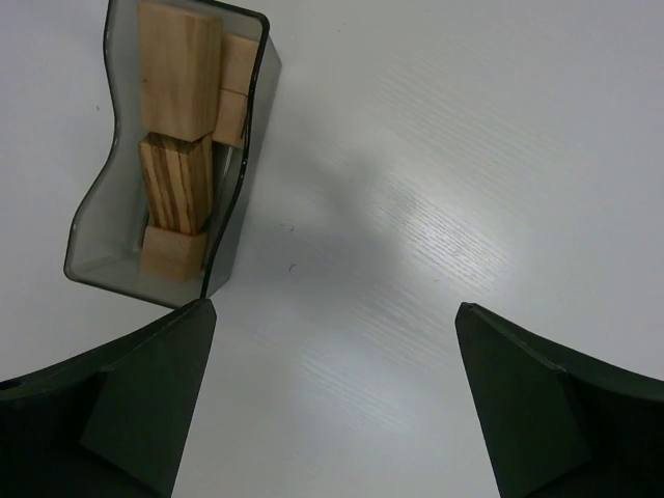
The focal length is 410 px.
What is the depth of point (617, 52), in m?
0.26
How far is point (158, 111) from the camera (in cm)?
20.4
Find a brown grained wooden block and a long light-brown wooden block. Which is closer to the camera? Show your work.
Brown grained wooden block: pixel (178, 40), depth ~ 18.6 cm
Long light-brown wooden block: pixel (171, 254), depth ~ 24.5 cm
Compare the depths: 18.6 < 24.5
Closer: brown grained wooden block
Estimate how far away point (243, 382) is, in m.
0.30
